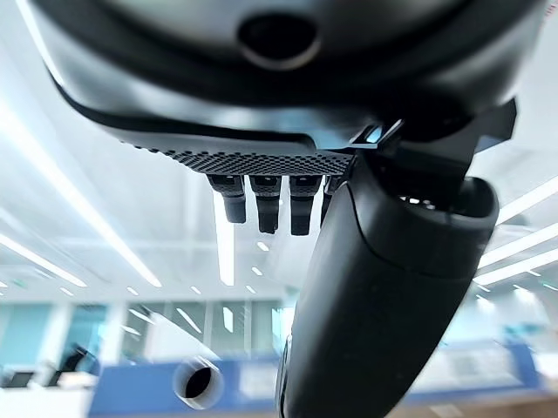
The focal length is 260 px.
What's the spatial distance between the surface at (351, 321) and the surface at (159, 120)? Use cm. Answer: Looks like 6.1 cm.
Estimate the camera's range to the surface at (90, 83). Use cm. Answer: It's about 4.8 cm away.
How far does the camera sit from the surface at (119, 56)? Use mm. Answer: Approximately 43 mm.
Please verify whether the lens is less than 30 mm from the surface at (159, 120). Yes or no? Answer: no
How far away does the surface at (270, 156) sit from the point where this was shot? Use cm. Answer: Approximately 7.4 cm.
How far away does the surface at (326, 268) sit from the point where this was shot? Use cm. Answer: It's about 6.6 cm away.
